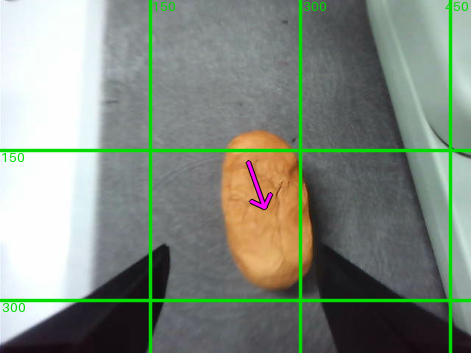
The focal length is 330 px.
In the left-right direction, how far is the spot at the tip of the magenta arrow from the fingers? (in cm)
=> right: 1.2
